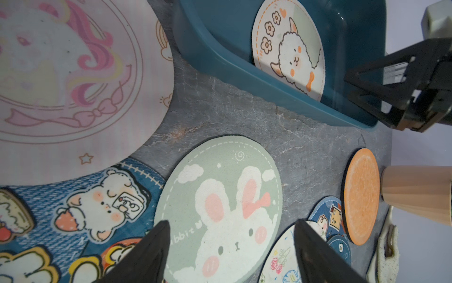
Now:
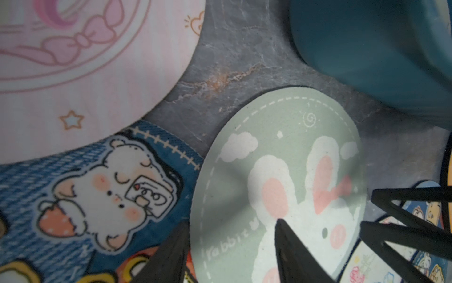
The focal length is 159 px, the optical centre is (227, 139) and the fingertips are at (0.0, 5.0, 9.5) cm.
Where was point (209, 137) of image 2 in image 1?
[171, 167]
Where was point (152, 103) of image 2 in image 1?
[135, 147]
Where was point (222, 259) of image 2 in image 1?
[174, 248]
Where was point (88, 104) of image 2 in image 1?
[97, 149]
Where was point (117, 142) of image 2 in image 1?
[111, 171]
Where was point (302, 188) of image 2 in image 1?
[234, 200]
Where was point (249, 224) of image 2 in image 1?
[194, 224]
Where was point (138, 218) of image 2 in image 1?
[119, 219]
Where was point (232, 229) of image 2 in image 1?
[183, 227]
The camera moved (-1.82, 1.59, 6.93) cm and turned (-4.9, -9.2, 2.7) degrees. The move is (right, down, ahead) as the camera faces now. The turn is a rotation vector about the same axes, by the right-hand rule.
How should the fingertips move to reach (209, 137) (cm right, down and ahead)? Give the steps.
Match in image 1: (171, 167)
Lens distortion: small, but non-square pixels can throw off triangulation
Depth ~ 10.2 cm
Right of the camera = (x - centre x) * depth / focal length = (209 - 227) * 10.2 / 159 = -1.2 cm
Down from the camera = (y - centre y) * depth / focal length = (137 - 139) * 10.2 / 159 = -0.1 cm
From the fingertips = (right, down, depth) - fingertips = (-1.2, -0.1, 10.2) - (0.0, 5.0, 9.5) = (-1.2, -5.1, 0.7) cm
If I closed now, would that point be between the fingertips? no
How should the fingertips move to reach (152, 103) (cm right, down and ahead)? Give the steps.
Match in image 1: (135, 147)
Lens distortion: small, but non-square pixels can throw off triangulation
Depth ~ 8.6 cm
Right of the camera ~ -4.1 cm
Down from the camera ~ -1.8 cm
From the fingertips = (right, down, depth) - fingertips = (-4.1, -1.8, 8.6) - (0.0, 5.0, 9.5) = (-4.1, -6.8, -0.9) cm
If I closed now, would that point be between the fingertips? no
